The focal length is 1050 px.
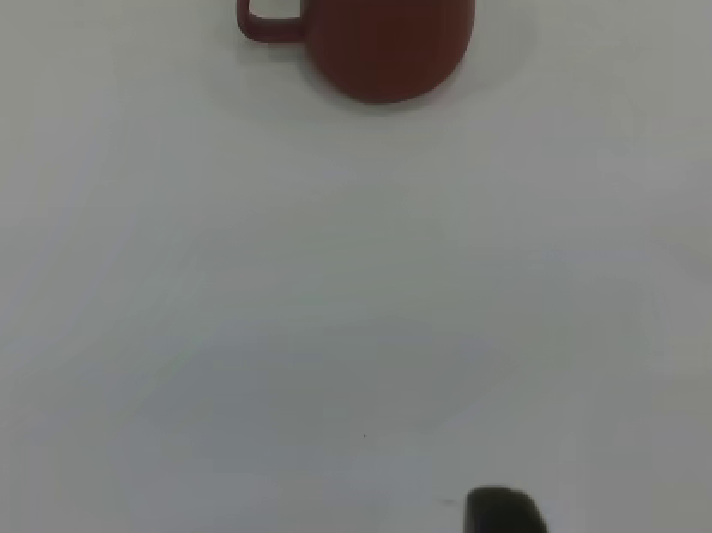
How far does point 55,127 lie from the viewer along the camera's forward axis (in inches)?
19.39

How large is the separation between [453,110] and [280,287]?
0.387ft

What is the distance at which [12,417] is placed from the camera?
1.407 feet

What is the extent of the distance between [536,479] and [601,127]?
0.169 m

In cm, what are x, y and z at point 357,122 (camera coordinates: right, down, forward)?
(0.1, -6.7, 49.2)

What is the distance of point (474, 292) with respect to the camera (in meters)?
0.449

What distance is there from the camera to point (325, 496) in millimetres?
417

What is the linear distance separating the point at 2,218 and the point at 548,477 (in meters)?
0.262

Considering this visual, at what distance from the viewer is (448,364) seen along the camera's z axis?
43.7 cm

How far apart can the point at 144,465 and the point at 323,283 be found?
0.353ft

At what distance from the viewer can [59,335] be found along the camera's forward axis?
0.444 meters

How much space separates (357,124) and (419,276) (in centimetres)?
8.4

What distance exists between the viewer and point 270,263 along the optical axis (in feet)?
1.509

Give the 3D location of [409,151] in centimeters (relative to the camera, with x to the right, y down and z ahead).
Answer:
(2.4, -5.2, 48.3)

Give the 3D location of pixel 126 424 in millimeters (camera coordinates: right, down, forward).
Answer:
(-95, 65, 428)

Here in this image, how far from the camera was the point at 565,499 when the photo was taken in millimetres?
410

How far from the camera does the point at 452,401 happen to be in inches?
16.91

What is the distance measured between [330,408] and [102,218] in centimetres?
13.6
